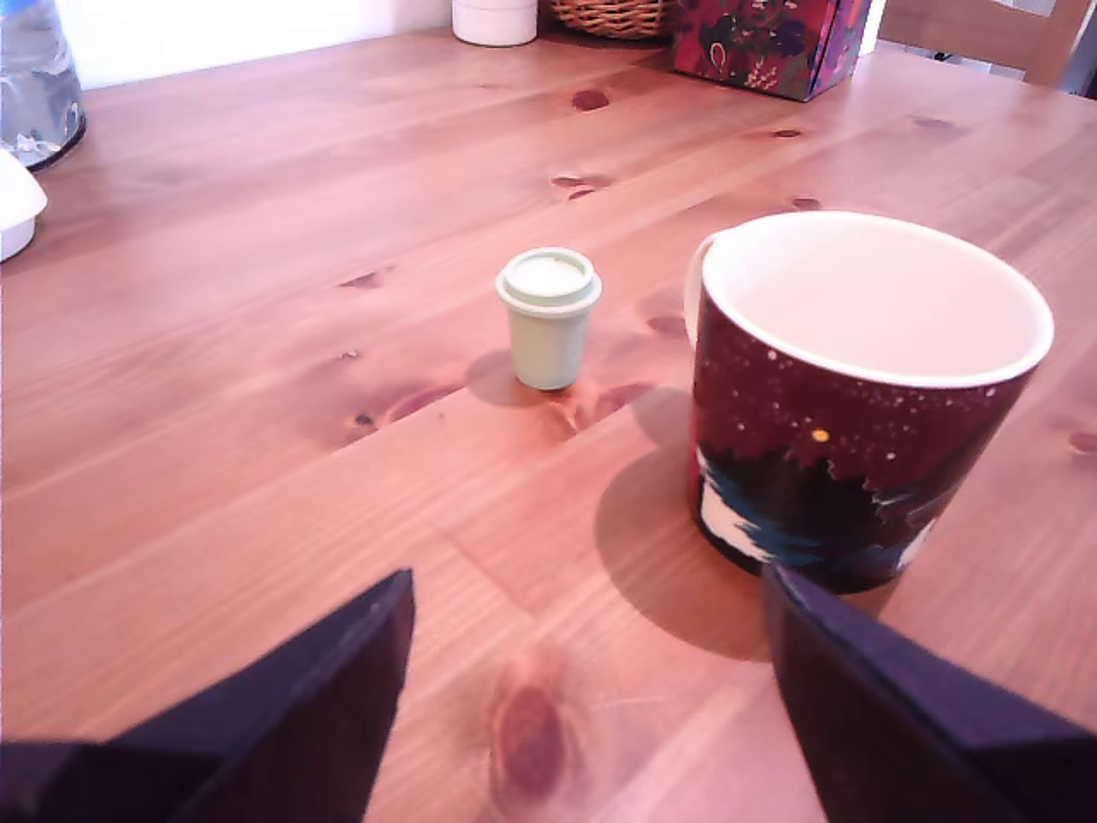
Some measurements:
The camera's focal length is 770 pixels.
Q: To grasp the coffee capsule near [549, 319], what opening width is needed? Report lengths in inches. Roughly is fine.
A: 1
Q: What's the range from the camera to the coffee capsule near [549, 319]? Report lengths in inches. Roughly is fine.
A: 10
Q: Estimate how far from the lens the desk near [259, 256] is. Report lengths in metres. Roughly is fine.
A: 0.35
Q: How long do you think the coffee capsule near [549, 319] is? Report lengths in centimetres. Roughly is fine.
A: 5
